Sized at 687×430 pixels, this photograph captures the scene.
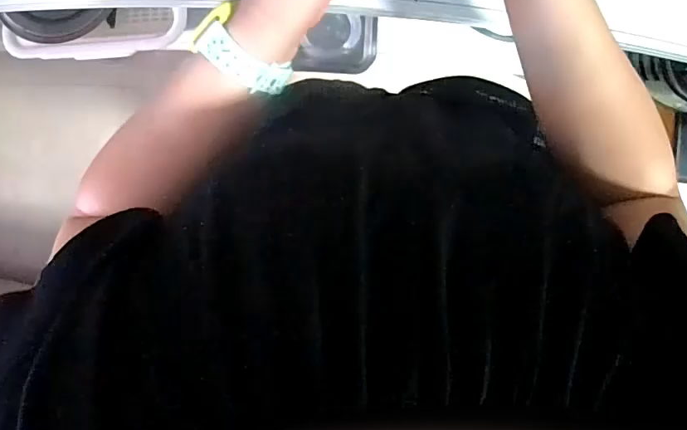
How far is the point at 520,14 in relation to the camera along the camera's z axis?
1.052 ft

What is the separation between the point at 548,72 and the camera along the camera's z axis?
328mm

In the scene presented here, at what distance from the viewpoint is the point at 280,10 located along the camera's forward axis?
292 mm

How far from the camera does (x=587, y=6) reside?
291 mm

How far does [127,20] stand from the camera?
2.695 feet

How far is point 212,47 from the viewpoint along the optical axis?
0.999 ft

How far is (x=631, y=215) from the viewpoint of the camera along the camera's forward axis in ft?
1.018

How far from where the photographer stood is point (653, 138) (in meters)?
0.322
